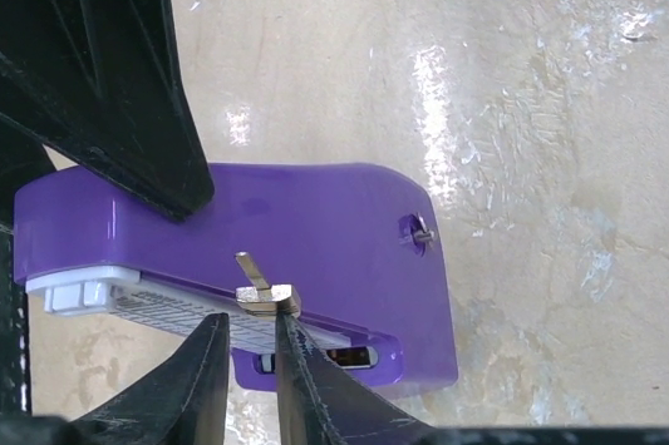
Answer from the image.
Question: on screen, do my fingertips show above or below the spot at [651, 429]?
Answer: Above

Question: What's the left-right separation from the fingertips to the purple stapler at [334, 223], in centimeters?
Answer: Right by 3.0 centimeters

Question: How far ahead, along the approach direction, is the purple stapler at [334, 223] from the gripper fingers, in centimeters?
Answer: 5.5 centimeters

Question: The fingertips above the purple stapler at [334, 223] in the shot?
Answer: No

